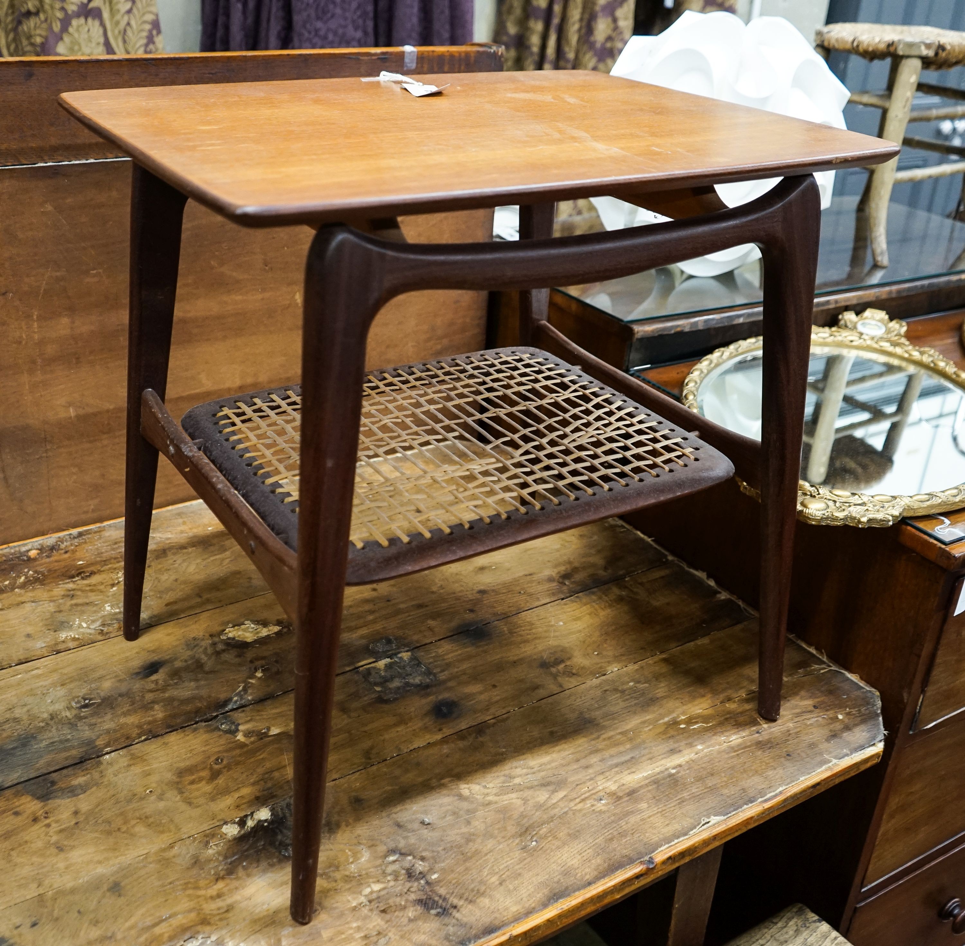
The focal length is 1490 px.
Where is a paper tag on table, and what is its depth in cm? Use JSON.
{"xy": [407, 83], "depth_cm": 132.0}
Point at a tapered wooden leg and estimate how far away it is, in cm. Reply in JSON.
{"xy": [325, 524], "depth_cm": 103.1}
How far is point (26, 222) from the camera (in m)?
1.434
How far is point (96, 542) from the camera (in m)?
1.576
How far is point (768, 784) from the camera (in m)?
1.294
